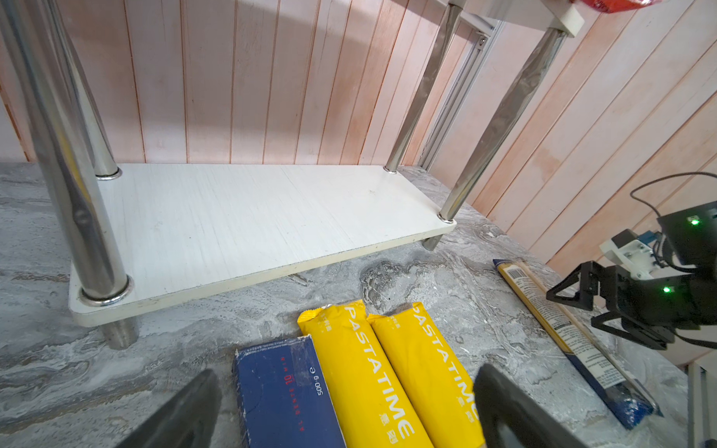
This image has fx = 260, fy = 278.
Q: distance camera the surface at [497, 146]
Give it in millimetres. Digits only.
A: 402
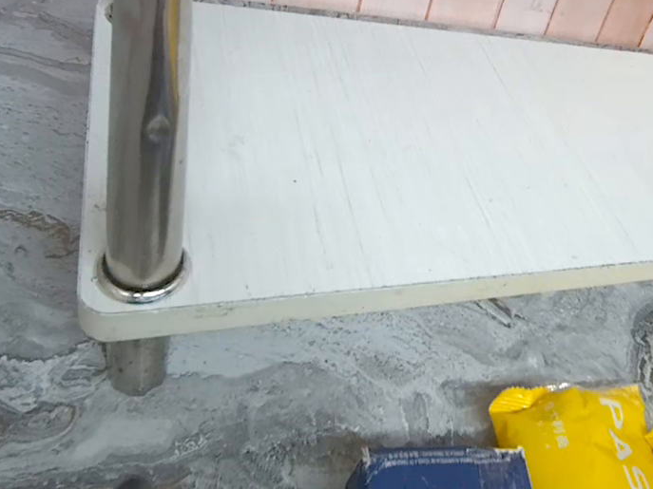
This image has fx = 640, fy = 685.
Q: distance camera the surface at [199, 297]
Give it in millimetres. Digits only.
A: 260
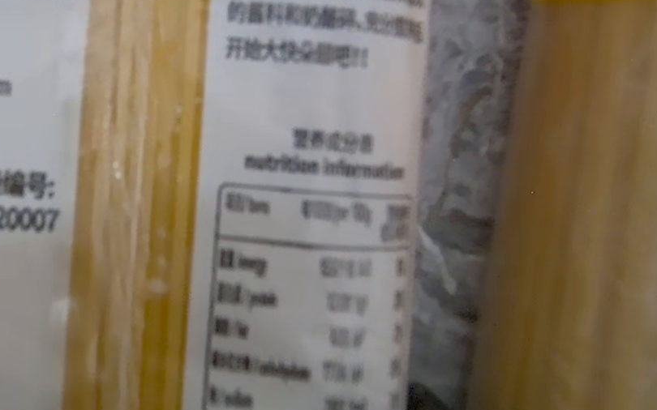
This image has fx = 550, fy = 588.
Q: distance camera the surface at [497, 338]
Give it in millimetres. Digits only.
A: 106
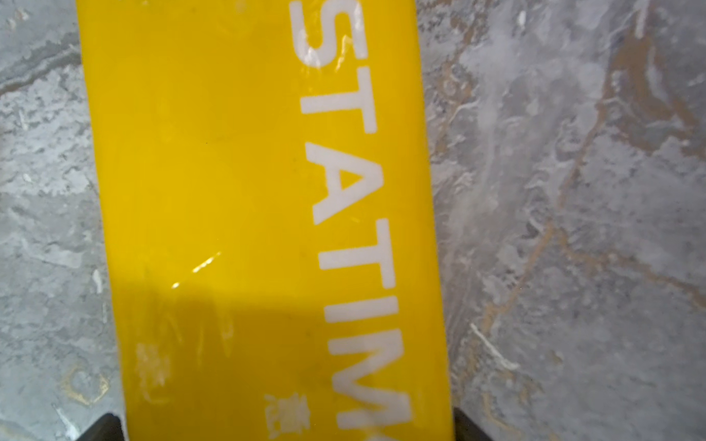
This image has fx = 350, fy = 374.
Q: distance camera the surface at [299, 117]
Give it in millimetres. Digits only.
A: 75
